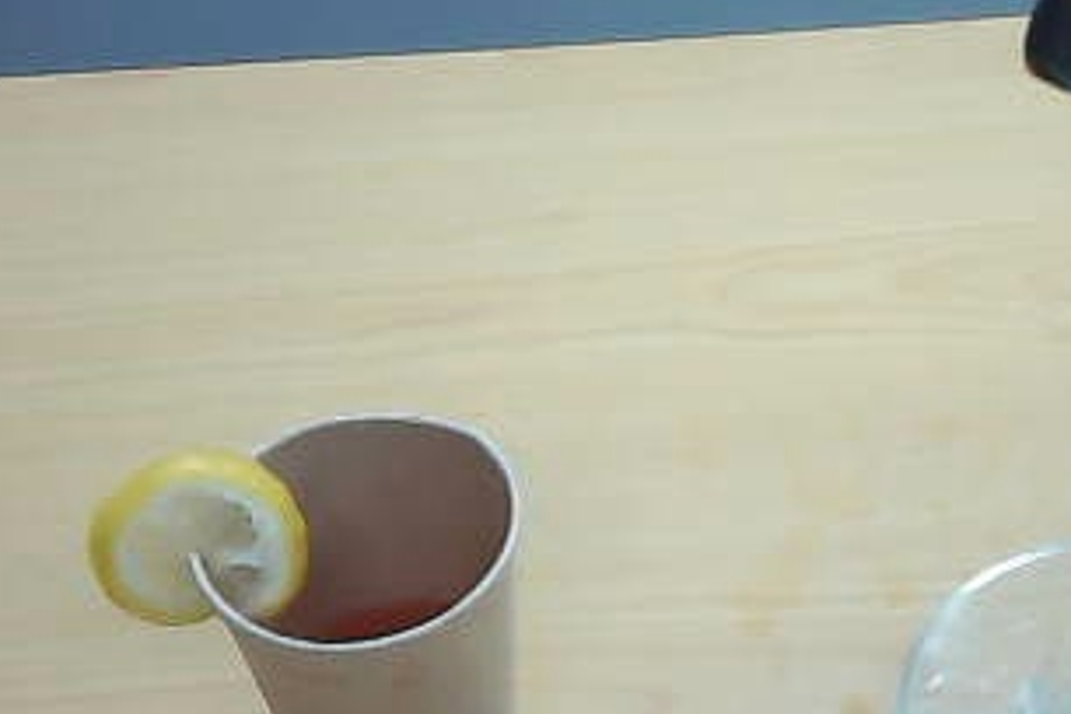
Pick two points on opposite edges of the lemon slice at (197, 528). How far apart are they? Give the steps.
Actual size: about 3.8 cm
Opposite edges: (197, 449), (197, 617)
Size in the image = 617 - 449 = 168 px
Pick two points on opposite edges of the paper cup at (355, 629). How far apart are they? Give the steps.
Actual size: about 6.1 cm
Opposite edges: (227, 626), (507, 634)
Size in the image = sqrt((507 - 227)^2 + (634 - 626)^2) = 280 px
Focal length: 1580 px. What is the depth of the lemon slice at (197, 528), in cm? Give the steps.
Distance = focal length * actual size / size in the image = 1580 * 3.8 / 168 = 35.7 cm
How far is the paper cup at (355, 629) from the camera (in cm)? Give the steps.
Distance = focal length * actual size / size in the image = 1580 * 6.1 / 280 = 34.4 cm
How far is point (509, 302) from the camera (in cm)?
57.1
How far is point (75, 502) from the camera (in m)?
0.494
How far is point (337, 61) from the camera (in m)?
0.691
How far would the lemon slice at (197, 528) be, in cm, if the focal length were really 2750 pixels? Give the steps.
Distance = focal length * actual size / size in the image = 2750 * 3.8 / 168 = 62.2 cm
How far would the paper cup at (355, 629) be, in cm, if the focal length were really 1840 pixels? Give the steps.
Distance = focal length * actual size / size in the image = 1840 * 6.1 / 280 = 40.1 cm
